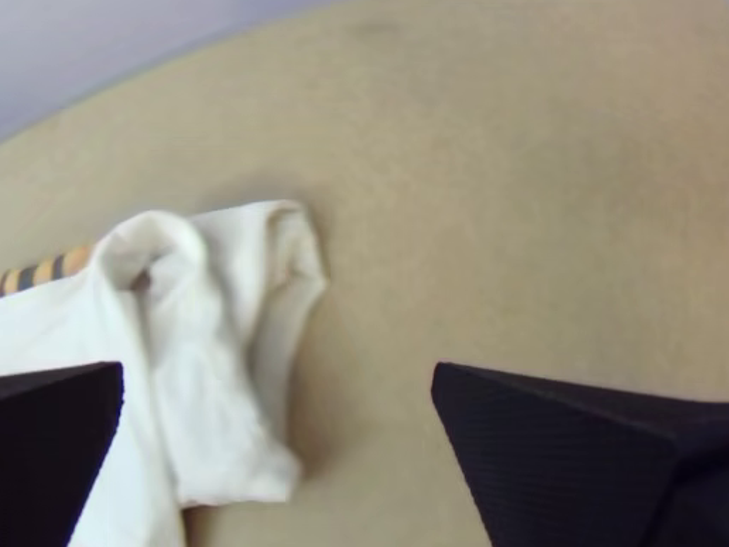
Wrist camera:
[request] Estimate depth: pixel (26, 207).
[reply] Roughly 33.3 centimetres.
[request] depth of pixel (339, 147)
[reply] Roughly 28.9 centimetres.
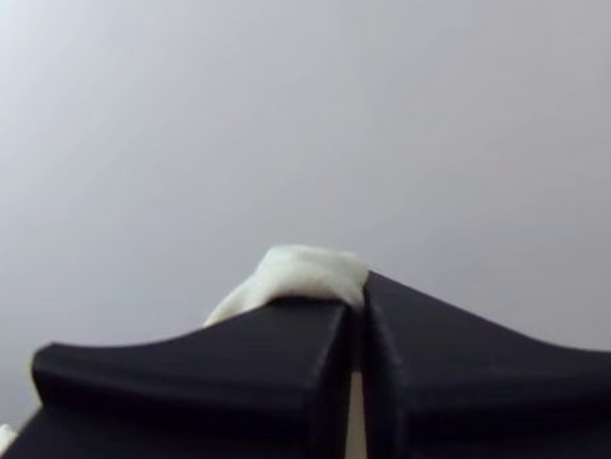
[request] Estimate depth: pixel (448, 270).
[reply] Roughly 44.1 centimetres.
[request] depth of pixel (146, 41)
[reply] Roughly 47.6 centimetres.
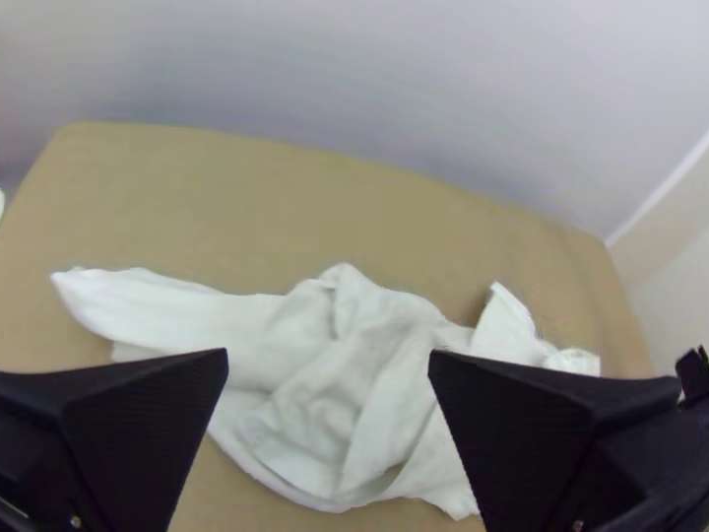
[request] Estimate depth: pixel (429, 510).
[reply] Roughly 24.7 centimetres.
[request] depth of pixel (181, 311)
[reply] Roughly 21.9 centimetres.
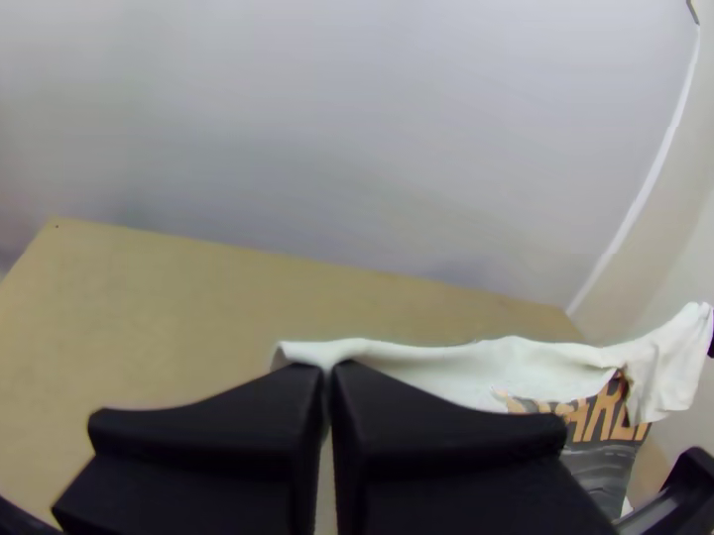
[request] Estimate depth: pixel (262, 24).
[reply] Roughly 38.4 centimetres.
[request] depth of pixel (150, 16)
[reply] Roughly 31.6 centimetres.
